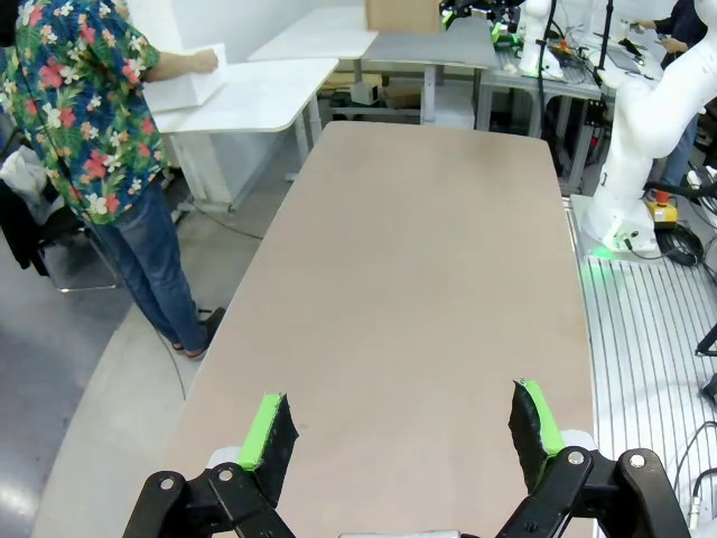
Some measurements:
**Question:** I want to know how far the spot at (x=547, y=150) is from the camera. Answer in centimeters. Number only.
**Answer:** 95.0

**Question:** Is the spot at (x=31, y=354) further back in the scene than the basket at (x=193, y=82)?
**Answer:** Yes.

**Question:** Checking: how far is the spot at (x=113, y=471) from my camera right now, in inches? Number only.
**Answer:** 52.1

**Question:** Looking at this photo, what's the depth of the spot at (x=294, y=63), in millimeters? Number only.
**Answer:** 1525

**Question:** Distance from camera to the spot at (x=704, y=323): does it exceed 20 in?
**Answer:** Yes.

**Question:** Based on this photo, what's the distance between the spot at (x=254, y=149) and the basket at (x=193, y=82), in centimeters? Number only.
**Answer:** 121.8

